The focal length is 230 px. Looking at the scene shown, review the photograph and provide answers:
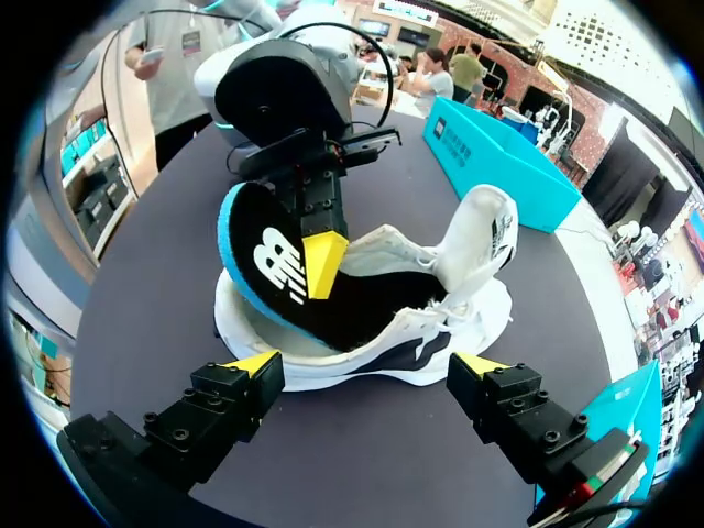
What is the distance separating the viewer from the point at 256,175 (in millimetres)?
148

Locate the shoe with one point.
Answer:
(373, 329)

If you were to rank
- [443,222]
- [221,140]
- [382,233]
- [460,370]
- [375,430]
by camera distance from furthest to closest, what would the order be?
[221,140]
[443,222]
[375,430]
[382,233]
[460,370]

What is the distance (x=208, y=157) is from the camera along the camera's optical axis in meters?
0.362

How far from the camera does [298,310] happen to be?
0.116 meters

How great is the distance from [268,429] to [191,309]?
15.1 cm

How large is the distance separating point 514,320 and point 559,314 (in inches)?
5.48

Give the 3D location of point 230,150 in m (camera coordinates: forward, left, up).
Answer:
(0.385, 0.293, 0.258)

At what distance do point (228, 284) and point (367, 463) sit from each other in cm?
18.8

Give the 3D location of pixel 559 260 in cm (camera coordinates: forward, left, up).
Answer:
(40.2, -44.7, 2.4)

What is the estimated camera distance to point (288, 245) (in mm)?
118

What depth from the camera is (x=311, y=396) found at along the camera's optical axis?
18.4 cm

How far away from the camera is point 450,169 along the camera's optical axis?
452 millimetres

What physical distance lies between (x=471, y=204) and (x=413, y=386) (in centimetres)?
17.5

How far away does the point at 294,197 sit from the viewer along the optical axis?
139 millimetres

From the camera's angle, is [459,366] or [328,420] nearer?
[459,366]

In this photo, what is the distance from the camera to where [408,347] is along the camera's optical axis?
154mm

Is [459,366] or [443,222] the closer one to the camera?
[459,366]
